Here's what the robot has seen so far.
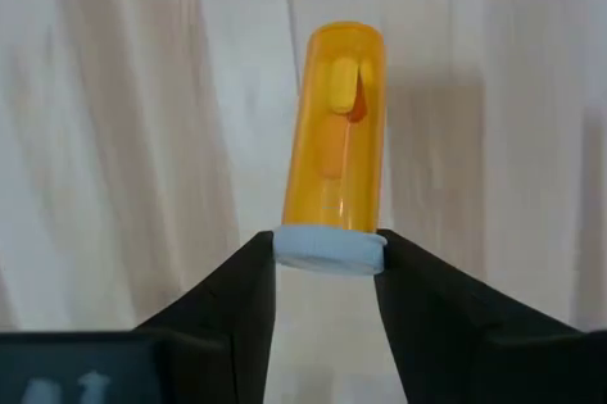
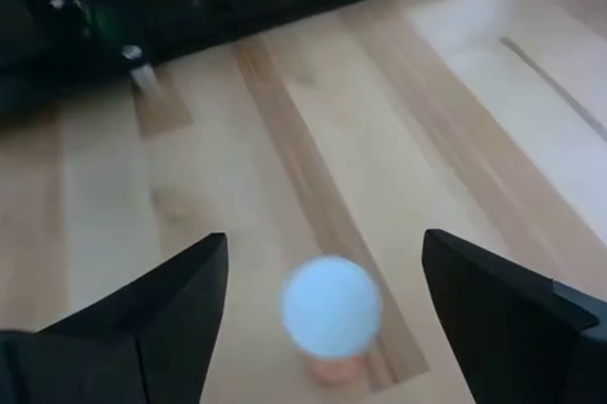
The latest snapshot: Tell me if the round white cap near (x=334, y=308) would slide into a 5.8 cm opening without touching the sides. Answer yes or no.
yes
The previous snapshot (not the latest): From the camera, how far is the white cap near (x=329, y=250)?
Its depth is about 9 cm.
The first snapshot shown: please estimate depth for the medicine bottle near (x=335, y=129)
10 cm, roughly.
